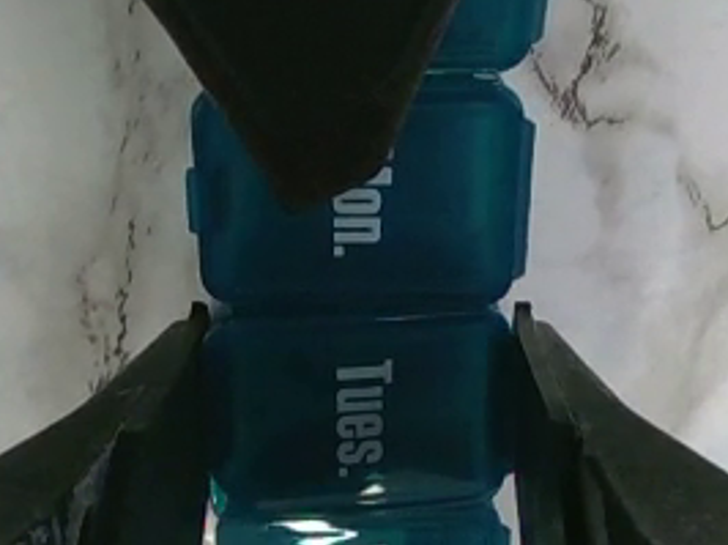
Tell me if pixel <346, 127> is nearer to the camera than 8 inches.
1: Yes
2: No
1: Yes
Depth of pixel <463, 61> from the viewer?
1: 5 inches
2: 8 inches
1: 5 inches
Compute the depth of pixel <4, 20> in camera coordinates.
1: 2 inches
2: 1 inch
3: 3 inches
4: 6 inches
4: 6 inches
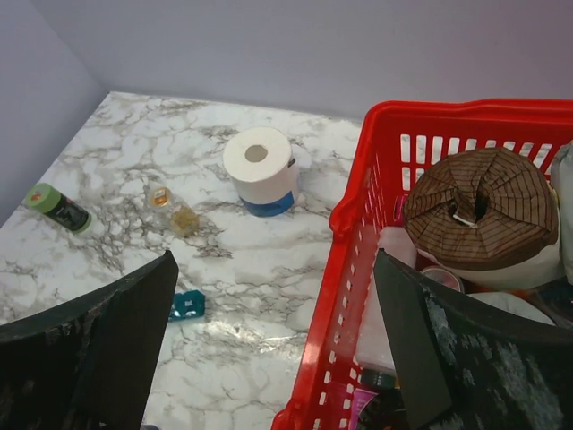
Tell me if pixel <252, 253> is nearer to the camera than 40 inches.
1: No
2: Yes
2: Yes
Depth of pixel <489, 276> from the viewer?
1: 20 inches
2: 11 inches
2: 11 inches
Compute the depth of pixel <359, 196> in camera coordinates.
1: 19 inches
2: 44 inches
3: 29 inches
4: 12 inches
4: 12 inches
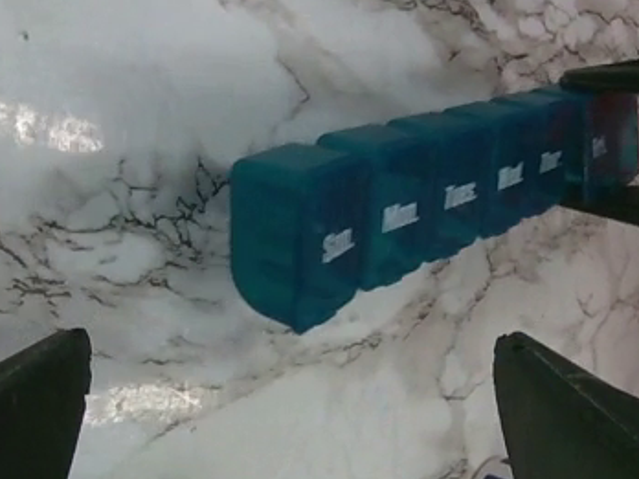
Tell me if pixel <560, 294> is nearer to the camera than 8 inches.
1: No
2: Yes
1: No
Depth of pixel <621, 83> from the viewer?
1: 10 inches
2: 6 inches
1: 10 inches
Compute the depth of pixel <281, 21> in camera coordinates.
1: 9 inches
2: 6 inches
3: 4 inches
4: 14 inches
1: 9 inches
